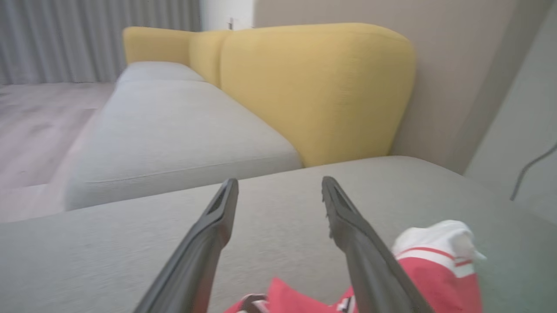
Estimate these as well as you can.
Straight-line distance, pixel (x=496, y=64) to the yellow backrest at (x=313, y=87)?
Approx. 47.0 cm.
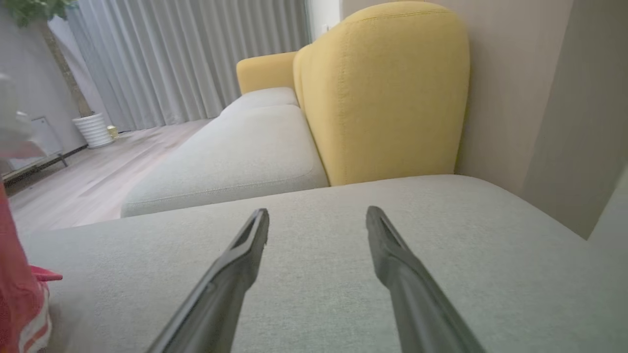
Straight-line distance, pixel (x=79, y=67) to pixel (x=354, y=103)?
Approx. 418.7 cm.
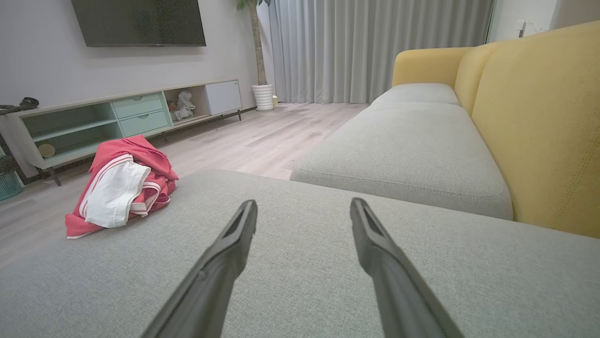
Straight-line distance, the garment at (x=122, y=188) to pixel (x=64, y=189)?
Approx. 167.6 cm.
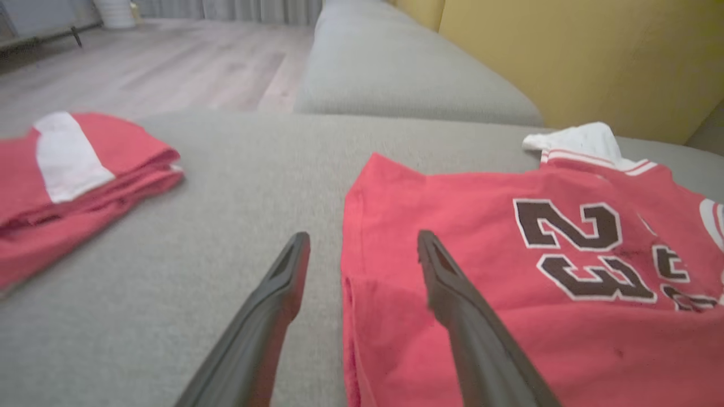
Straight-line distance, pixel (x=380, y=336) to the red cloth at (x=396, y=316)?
Approx. 1.4 cm.
